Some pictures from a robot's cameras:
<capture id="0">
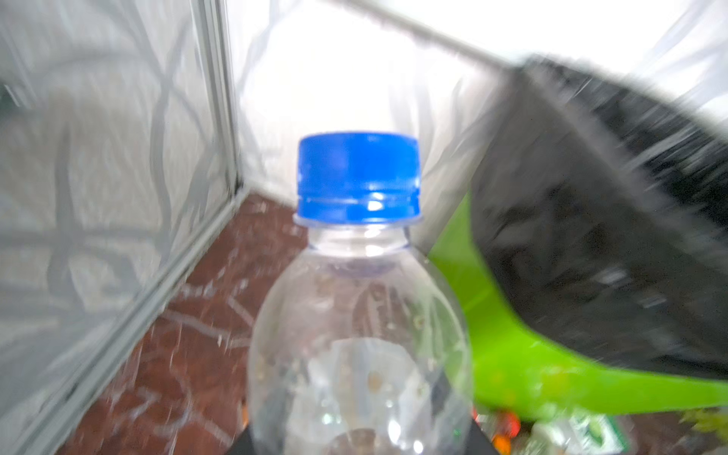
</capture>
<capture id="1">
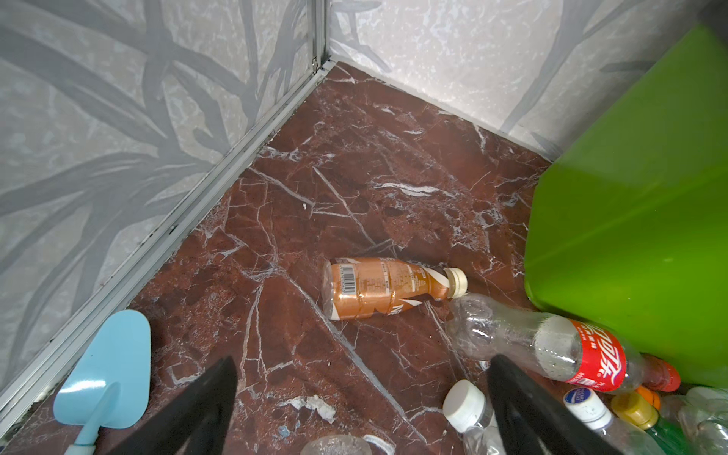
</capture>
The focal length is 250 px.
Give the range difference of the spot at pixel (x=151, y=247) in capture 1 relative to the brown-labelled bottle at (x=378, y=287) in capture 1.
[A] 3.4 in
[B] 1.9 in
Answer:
[A]
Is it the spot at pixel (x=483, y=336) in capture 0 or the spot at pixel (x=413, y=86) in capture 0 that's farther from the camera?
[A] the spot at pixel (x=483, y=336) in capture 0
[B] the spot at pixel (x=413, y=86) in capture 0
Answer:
[B]
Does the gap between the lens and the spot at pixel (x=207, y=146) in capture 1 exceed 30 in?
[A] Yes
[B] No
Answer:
[B]
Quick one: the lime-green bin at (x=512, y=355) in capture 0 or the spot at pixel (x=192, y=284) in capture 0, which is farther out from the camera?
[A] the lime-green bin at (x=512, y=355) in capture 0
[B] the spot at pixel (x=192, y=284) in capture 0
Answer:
[B]
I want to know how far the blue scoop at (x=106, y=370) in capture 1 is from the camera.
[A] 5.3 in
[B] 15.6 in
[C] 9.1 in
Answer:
[C]
